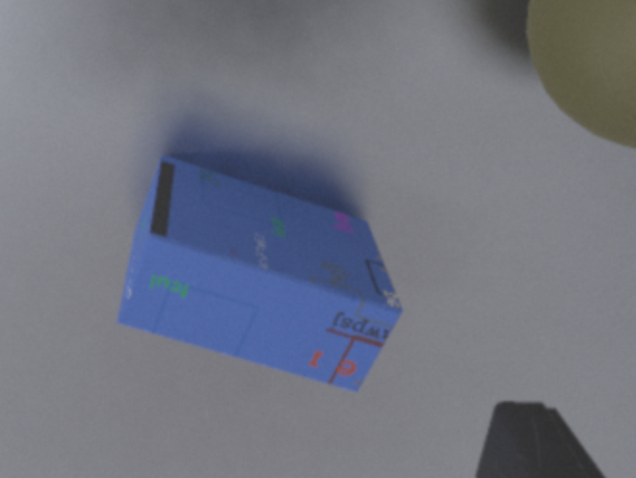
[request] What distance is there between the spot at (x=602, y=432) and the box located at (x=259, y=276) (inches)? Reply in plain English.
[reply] distance from the spot at (x=602, y=432) to the box located at (x=259, y=276) is roughly 7.0 inches
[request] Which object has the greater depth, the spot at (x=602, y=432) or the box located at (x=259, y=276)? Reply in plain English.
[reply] Comparing the box located at (x=259, y=276) and the spot at (x=602, y=432), the more distant object is the spot at (x=602, y=432).
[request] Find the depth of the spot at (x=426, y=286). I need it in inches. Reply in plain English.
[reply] From the lens, the spot at (x=426, y=286) is about 10.5 inches away.
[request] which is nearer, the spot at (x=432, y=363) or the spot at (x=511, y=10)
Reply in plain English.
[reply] From the camera's viewpoint, the closer of the spot at (x=432, y=363) and the spot at (x=511, y=10) is the spot at (x=511, y=10).
